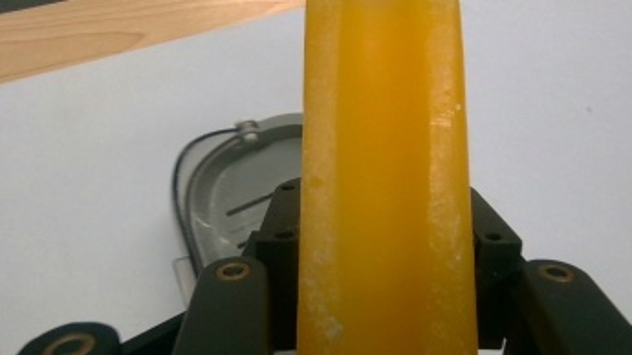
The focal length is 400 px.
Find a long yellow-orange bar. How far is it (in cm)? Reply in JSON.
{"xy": [387, 344], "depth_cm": 7.0}
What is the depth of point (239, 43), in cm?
24.0
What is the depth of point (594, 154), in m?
0.254
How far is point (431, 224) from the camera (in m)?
0.075
